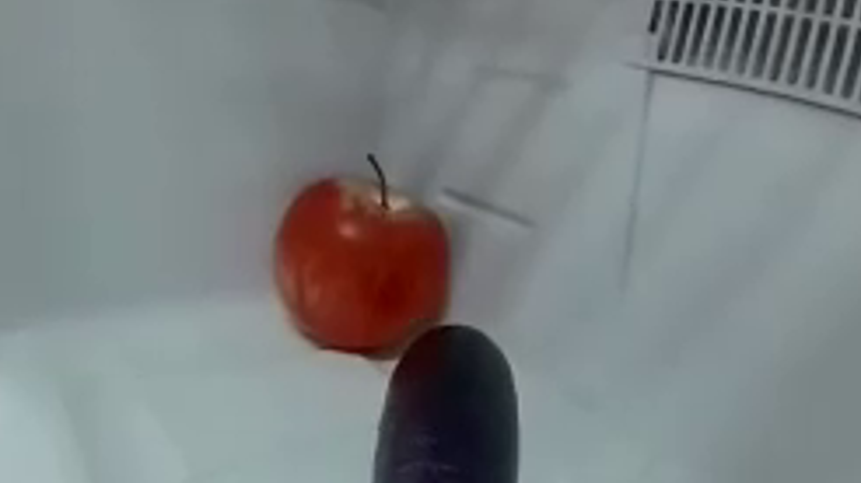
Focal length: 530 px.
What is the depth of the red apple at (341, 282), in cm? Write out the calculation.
Physical size ≈ 7.8 cm
Endpoints: (296, 328), (420, 204)
Size in pixels = √((420 − 296)² + (328 − 204)²) = 175 px
Distance from the camera = focal length × physical size ÷ size in pixels = 530 × 7.8 ÷ 175 = 23.6 cm
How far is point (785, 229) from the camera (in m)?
0.146
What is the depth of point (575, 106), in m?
0.196
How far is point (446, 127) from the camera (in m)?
0.246
